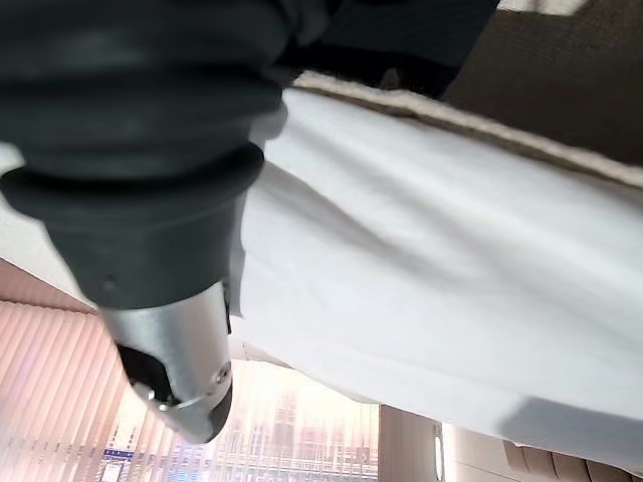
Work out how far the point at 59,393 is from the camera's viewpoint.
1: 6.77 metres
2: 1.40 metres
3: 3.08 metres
2
